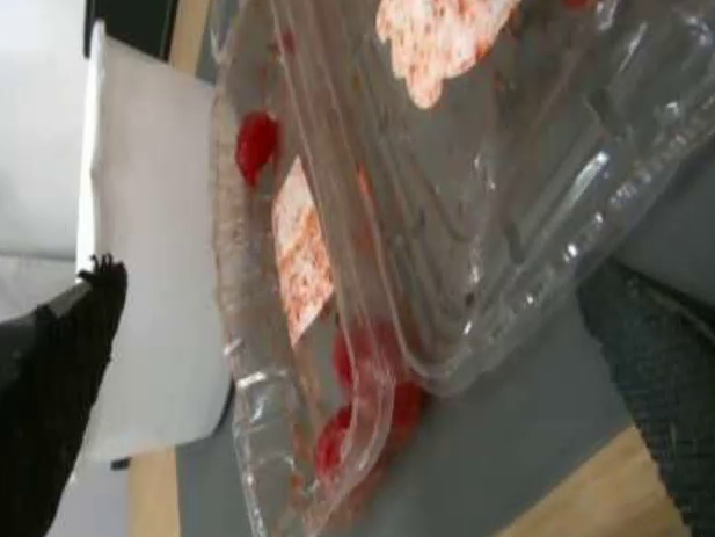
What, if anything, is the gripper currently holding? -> Nothing
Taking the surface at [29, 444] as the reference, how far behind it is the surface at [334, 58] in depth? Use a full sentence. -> Taking the surface at [29, 444] as the reference, the surface at [334, 58] is farther away by 12.8 cm.
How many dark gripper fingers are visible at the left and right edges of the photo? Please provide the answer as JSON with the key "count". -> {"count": 2}
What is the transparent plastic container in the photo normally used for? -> Packaging and storing food
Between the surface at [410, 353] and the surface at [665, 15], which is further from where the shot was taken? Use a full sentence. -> From the camera's viewpoint, the farther of the surface at [665, 15] and the surface at [410, 353] is the surface at [410, 353].
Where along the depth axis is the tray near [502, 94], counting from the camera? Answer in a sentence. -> The camera's distance to the tray near [502, 94] comes out to 13.7 cm.
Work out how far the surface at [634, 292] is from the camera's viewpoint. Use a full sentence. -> As far as I can tell, the surface at [634, 292] is 10.9 cm from the camera.
